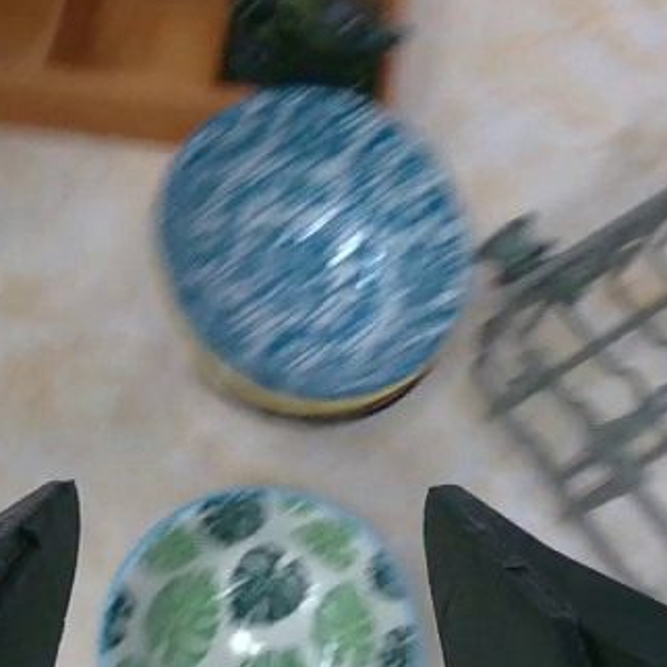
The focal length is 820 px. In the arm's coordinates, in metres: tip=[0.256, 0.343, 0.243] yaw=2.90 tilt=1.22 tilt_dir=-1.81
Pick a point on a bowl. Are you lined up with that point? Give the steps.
Bowl: pixel (262, 655)
Spot straight below the gripper: (253, 608)
Error right in the picture ≈ 0.005 m
Error up in the picture ≈ -0.018 m
Picture right, in the arm's axes = (cos(yaw), sin(yaw)) = (cos(2.90), sin(2.90)) = (-0.971, 0.239)
Picture up, in the arm's axes = (-sin(yaw), cos(yaw)) = (-0.239, -0.971)
Move = error right × picture right + error up × picture up = 0.005 × (-0.971, 0.239) + (-0.018) × (-0.239, -0.971) = (-0.001, 0.019) m
Target = tip + move = (0.256, 0.343) + (-0.001, 0.019) = (0.255, 0.362) m
Length of the move = √((-0.001)² + 0.019²) = 0.019 m
Lined up (within 0.02 m)? 0.019 < 0.02, so yes
